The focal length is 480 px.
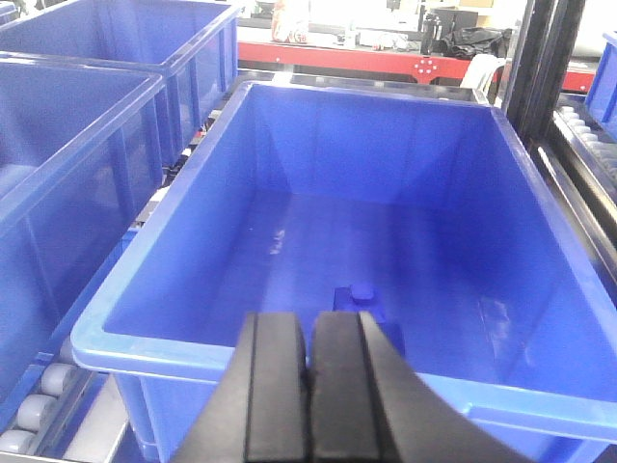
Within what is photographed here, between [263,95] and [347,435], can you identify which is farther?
[263,95]

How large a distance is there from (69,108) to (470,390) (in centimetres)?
67.0

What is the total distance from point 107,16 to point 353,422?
111.4cm

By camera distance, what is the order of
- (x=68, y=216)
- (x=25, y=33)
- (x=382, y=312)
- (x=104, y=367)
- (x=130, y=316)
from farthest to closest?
(x=25, y=33) > (x=68, y=216) > (x=382, y=312) > (x=130, y=316) > (x=104, y=367)

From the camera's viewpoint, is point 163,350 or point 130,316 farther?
point 130,316

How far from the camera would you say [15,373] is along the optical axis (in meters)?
0.434

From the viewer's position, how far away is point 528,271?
435mm

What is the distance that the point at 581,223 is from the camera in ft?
2.326

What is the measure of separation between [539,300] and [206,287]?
0.319 m

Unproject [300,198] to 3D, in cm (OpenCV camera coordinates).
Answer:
(-1.1, -2.6, 70.9)

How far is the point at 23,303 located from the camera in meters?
0.433

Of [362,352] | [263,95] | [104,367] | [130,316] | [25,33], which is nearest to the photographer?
[362,352]

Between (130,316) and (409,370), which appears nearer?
(409,370)

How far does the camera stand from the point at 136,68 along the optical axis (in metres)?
0.675

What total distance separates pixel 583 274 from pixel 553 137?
64.2 cm

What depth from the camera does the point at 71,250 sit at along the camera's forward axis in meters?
0.500

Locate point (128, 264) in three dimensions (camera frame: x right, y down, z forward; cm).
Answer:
(-12.9, 3.5, 34.4)

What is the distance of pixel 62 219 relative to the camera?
0.474 metres

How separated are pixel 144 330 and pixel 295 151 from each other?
15.17 inches

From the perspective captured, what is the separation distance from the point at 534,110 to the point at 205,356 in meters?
0.845

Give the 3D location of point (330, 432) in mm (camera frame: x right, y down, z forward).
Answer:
(4, 35, 76)

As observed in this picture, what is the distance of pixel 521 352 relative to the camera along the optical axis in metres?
0.429

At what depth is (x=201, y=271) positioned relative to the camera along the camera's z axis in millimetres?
483
